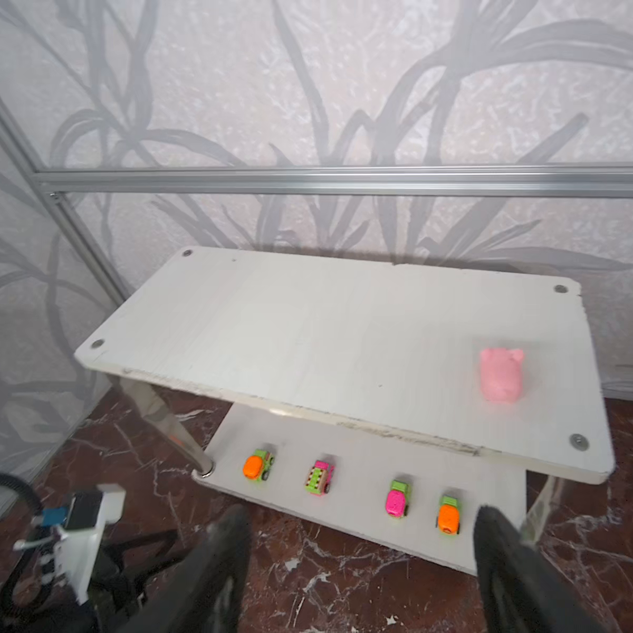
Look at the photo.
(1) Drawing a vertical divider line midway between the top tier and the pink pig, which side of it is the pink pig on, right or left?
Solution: right
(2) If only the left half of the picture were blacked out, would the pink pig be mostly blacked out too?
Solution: no
